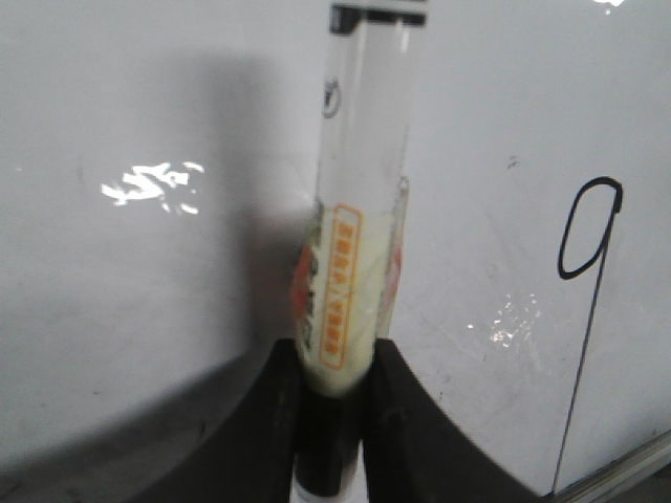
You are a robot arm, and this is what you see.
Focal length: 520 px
[request] What depth would a depth sensor at the camera report for point [328, 279], in millimeters? Leave out the unit.
[reply] 83
[request] How far from the camera would you say point [17, 180] is, in millimeters? Leave out the unit.
[reply] 89
[request] From where this photo was taken, how far away is point [479, 133], in millimeters? Leave out the unit.
[reply] 150
[request] Which one's nearer, point [150, 431] or point [336, 405]?
[reply] point [336, 405]
[request] Checking: how far is point [17, 180] from point [328, 279], in millimeters? Leave out the unit.
[reply] 56
[request] Please tell me the depth of point [88, 30] as seen from the camera. Use millimeters. Leave out the unit.
[reply] 89
